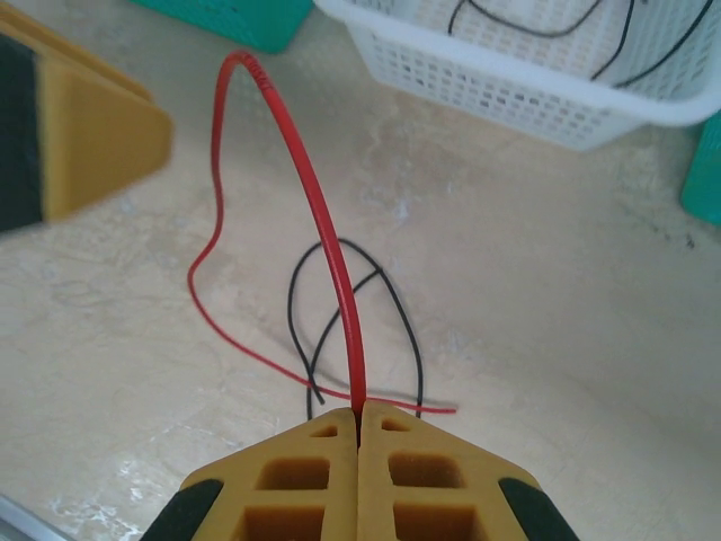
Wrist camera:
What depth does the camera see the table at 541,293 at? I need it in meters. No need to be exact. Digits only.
0.32

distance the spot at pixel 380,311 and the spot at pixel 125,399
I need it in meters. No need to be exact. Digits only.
0.19

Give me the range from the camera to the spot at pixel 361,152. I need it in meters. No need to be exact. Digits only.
0.36

